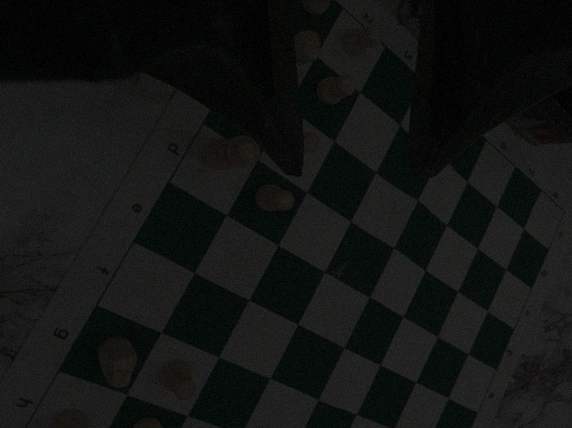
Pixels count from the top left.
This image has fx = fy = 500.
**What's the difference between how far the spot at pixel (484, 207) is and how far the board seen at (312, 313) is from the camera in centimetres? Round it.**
5 cm

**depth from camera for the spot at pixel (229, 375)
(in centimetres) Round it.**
30 cm

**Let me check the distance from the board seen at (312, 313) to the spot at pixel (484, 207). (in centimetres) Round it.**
16 cm

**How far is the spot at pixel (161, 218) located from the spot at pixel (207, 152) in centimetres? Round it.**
4 cm

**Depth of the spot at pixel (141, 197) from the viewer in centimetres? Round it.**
27 cm

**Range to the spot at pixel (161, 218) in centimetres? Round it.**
28 cm

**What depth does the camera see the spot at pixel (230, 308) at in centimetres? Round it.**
30 cm

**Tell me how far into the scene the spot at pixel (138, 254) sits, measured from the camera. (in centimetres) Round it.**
27 cm

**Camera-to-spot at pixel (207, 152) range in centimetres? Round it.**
29 cm

